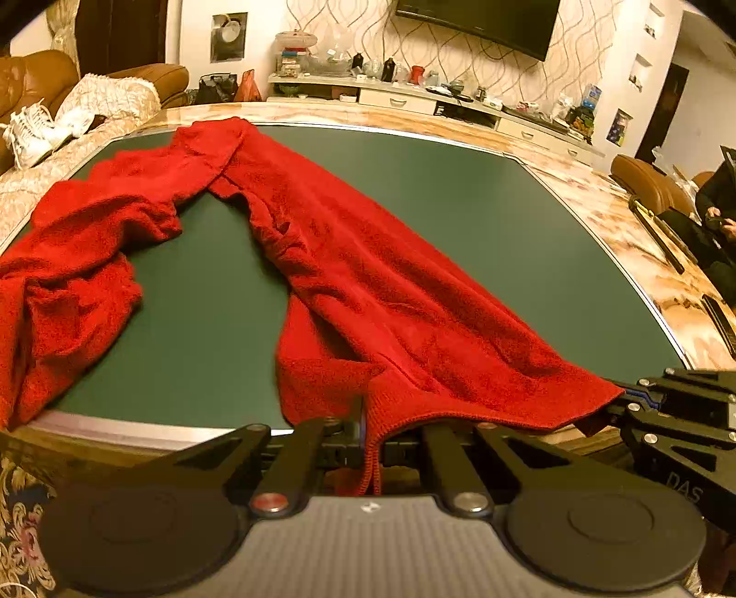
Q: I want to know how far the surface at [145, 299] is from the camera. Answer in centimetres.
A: Around 22.0 centimetres.
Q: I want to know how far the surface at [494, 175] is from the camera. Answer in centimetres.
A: Around 51.0 centimetres.
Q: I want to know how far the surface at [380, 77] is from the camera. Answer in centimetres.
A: Around 186.3 centimetres.
